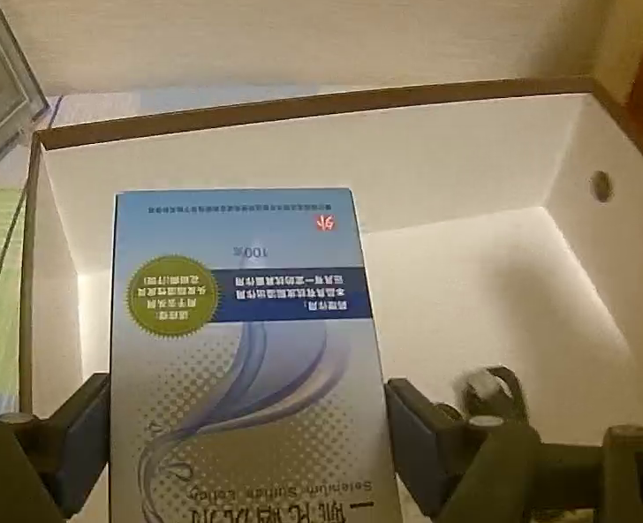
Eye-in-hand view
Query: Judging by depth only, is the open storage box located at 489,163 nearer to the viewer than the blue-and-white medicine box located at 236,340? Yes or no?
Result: no
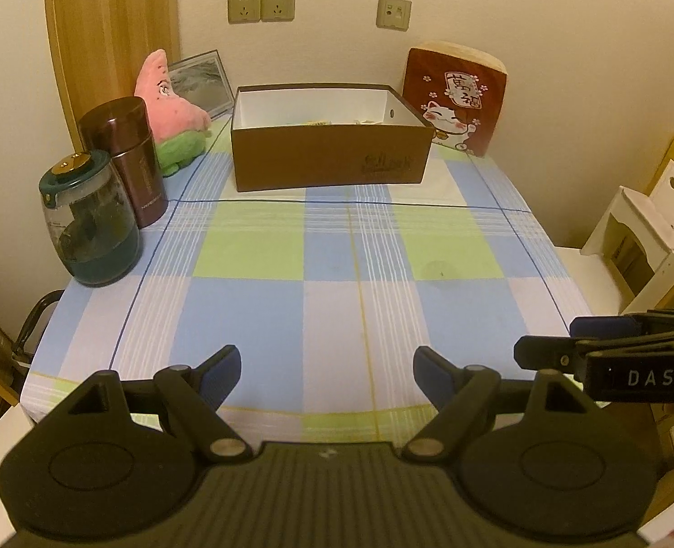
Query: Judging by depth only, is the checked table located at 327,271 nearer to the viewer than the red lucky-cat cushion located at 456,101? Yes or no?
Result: yes
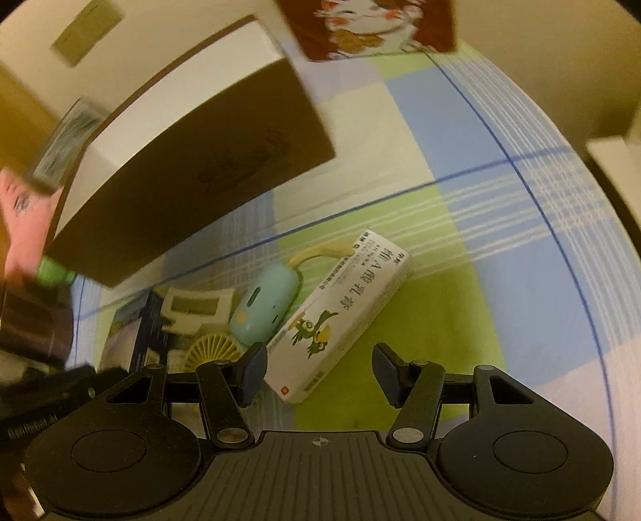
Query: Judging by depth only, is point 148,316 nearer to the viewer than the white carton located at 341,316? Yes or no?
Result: no
